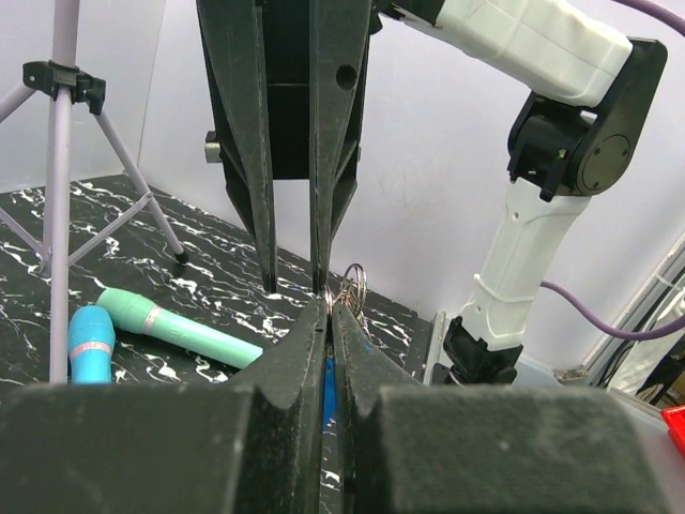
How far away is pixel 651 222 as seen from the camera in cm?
68.4

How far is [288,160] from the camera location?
0.208m

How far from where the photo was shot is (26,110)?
0.669 metres

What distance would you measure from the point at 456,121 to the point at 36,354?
0.683 metres

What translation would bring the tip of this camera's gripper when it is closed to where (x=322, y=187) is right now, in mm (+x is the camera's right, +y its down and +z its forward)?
(-3, -45, 9)

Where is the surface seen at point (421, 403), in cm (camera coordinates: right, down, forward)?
(0.8, 1.3, 3.7)

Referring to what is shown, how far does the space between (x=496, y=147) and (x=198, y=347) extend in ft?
1.873

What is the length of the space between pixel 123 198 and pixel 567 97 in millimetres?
766

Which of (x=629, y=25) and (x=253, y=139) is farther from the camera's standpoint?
(x=629, y=25)

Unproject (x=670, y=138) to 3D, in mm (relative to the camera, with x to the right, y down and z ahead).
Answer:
(521, -189, 642)

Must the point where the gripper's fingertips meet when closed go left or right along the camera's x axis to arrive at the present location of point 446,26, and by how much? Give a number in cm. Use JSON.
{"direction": "right", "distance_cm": 7.6}

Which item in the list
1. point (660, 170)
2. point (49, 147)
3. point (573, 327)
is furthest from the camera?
point (573, 327)

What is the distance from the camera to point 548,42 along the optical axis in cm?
30.7

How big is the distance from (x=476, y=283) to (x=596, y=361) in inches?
17.80

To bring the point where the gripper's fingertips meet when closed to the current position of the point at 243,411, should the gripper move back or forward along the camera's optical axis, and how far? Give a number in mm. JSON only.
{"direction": "back", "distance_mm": 111}

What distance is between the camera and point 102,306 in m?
0.480

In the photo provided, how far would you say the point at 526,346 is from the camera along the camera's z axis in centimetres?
81.5

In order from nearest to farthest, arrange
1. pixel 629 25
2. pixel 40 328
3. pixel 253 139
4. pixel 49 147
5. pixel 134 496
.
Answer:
pixel 134 496
pixel 253 139
pixel 49 147
pixel 40 328
pixel 629 25

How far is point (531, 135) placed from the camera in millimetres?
393

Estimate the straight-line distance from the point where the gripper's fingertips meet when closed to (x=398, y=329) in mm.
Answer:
611

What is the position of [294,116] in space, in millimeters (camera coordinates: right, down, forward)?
(-18, -66, 193)

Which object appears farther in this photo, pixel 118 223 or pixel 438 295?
pixel 438 295

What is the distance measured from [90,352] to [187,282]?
23.7 cm

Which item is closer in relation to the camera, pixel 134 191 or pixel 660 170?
pixel 660 170

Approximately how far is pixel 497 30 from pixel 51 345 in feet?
1.446

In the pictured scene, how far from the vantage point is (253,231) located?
181mm

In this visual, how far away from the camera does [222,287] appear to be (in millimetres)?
660
